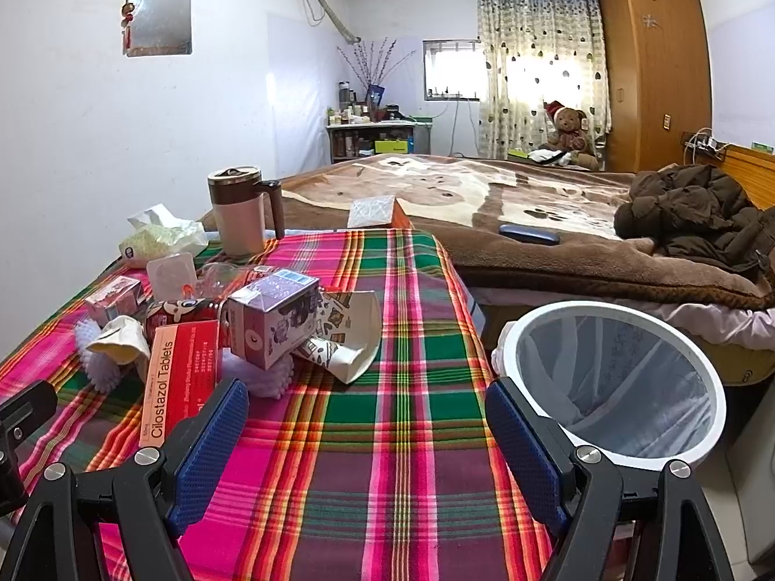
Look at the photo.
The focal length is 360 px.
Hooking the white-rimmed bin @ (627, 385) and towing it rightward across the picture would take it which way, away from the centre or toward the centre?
away from the centre

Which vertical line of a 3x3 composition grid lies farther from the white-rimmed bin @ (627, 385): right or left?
left

